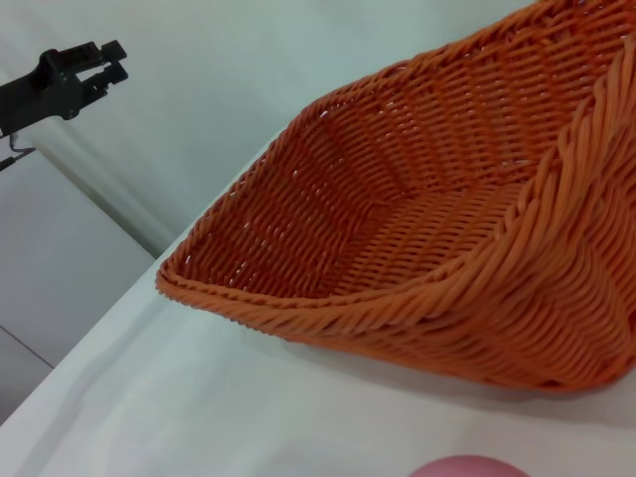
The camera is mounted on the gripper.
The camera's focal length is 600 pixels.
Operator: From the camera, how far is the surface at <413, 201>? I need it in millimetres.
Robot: 409 mm
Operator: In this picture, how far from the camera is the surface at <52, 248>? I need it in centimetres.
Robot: 163.8 cm
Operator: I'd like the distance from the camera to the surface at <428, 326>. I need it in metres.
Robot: 0.183 m
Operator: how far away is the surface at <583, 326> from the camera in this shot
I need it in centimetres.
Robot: 19.4 cm
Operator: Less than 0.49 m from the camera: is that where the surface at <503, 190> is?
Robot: yes
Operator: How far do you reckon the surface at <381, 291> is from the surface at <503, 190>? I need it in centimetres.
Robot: 17.7 cm
